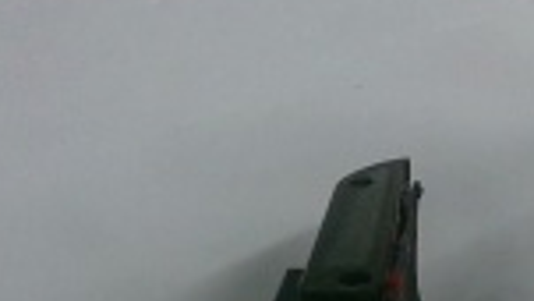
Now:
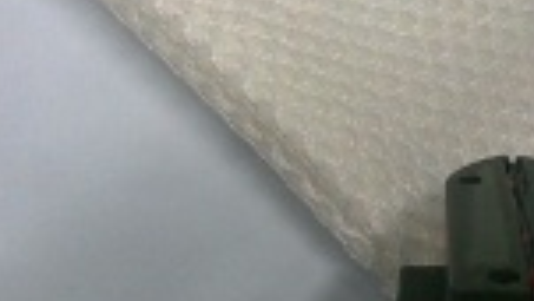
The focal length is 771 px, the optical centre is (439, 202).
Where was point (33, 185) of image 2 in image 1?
out of view
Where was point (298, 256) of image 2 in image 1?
out of view
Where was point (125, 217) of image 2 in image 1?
out of view
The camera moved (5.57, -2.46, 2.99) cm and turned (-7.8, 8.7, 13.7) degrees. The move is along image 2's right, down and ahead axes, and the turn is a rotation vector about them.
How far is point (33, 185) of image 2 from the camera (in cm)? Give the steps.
In image 1: out of view, so can't triangulate
Estimated depth ≈ 11.2 cm
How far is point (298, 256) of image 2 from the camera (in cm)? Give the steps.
In image 1: out of view, so can't triangulate
Estimated depth ≈ 11.3 cm
